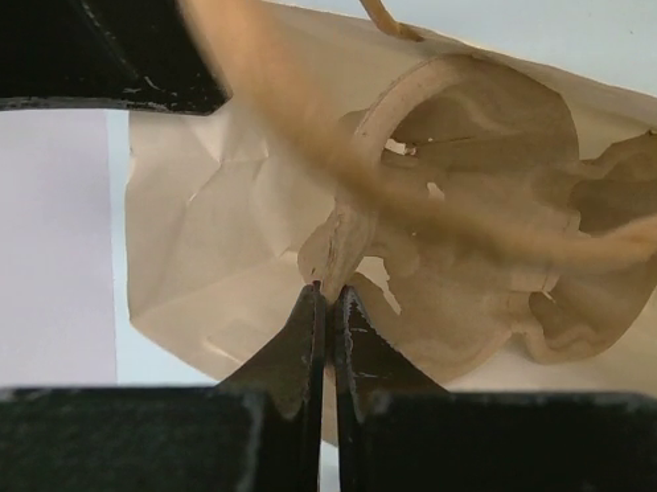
depth at the spot at (358,205) ... 0.13 m
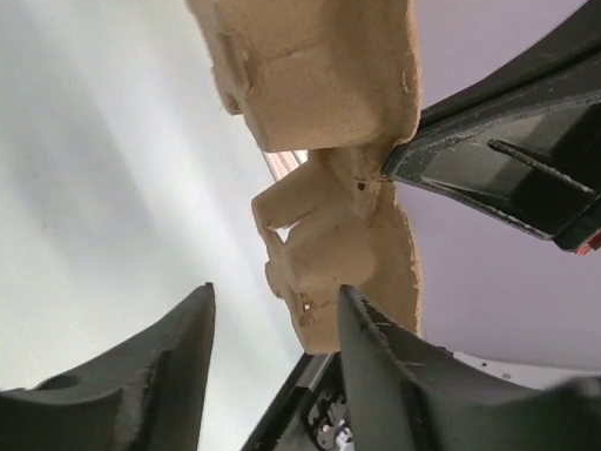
depth at the spot at (533,120) ... 0.16 m
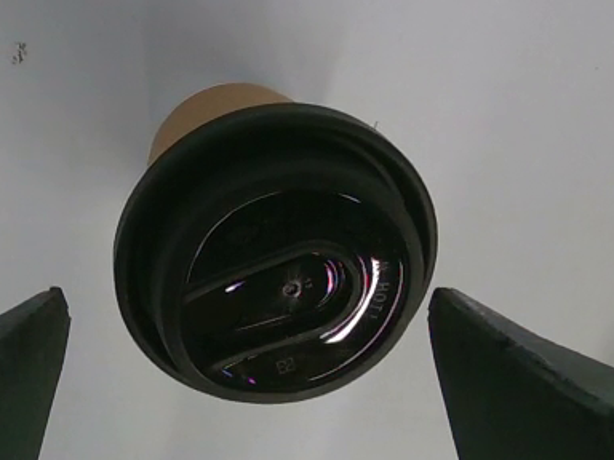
depth at the spot at (400,320) ... 0.16 m
